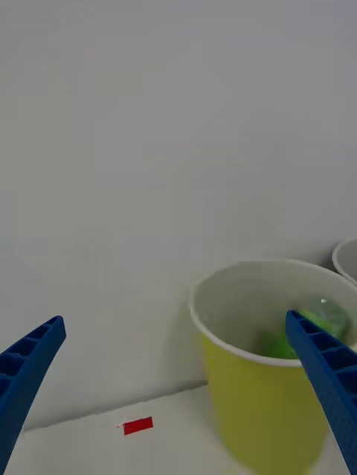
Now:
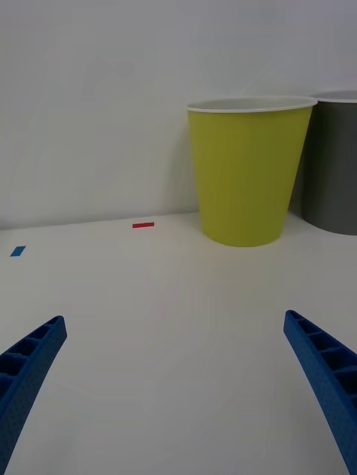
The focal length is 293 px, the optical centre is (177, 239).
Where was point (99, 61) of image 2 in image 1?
[65, 247]
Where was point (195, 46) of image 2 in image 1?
[192, 217]
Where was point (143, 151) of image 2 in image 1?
[130, 334]
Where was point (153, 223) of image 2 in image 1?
[151, 420]
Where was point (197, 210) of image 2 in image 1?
[202, 383]
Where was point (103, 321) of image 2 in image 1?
out of view
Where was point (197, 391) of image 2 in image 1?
out of view
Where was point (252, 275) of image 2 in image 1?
out of view
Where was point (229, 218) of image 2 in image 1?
[263, 451]
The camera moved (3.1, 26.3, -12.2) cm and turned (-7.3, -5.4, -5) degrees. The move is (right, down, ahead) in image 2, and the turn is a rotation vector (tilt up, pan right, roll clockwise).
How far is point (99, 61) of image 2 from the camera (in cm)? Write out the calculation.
Same point in image 1: (65, 247)
Lens distortion: small
Without the rotation = (65, 247) rotated by (7.3, 5.4, 5) degrees = (96, 202)
Disparity in y = 202 - 61 = 141 px
Pixels from centre = 202 - 239 = -37 px
Depth = (focal length * move down - pixels from centre * move ahead) / disparity = (293 * 26.3 - (-37) * (-12.2)) / 141 = (7705.9 - 451.4) / 141 = 7254.5 / 141 = 51.5 cm
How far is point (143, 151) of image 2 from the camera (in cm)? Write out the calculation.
Same point in image 1: (130, 334)
Lens distortion: small
Without the rotation = (130, 334) rotated by (7.3, 5.4, 5) degrees = (153, 290)
Disparity in y = 290 - 151 = 139 px
Pixels from centre = 290 - 239 = 51 px
Depth = (focal length * move down - pixels from centre * move ahead) / disparity = (293 * 26.3 - 51 * (-12.2)) / 139 = (7705.9 - (-622.2)) / 139 = 8328.1 / 139 = 59.9 cm
